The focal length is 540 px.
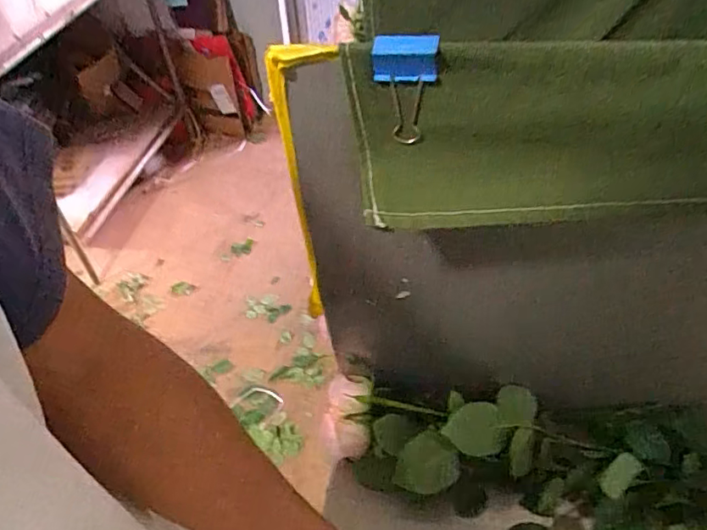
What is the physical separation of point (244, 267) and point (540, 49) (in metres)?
1.500

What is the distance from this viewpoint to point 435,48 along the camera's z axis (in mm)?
255

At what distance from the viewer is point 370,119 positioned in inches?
11.64

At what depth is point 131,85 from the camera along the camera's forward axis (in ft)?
5.943

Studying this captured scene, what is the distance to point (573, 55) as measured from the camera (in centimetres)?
24.3

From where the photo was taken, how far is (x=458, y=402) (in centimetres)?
49.4

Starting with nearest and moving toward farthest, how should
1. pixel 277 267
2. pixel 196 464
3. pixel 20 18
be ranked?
pixel 196 464 → pixel 20 18 → pixel 277 267

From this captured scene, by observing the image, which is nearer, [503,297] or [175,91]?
[503,297]

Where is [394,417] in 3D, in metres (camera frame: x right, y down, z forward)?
(0.038, 0.142, 0.503)

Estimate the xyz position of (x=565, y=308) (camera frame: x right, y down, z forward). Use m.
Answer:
(0.160, 0.033, 0.410)

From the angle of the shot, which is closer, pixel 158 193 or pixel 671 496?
pixel 671 496

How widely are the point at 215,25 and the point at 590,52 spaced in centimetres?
170.1

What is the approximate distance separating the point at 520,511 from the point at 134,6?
71.96 inches

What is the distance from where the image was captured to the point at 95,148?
1727mm

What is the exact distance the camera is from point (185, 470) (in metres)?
0.320

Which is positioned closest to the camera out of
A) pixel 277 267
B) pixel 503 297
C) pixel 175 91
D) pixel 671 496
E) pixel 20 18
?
pixel 503 297

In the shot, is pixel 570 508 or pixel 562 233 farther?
pixel 570 508

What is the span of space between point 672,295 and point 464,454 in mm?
224

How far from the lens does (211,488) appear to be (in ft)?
1.060

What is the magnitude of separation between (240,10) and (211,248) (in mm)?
1218

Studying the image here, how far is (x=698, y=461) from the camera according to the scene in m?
0.466

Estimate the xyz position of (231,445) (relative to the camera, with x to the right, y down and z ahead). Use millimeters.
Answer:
(-75, 111, 332)

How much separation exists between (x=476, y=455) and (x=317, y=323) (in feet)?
3.351
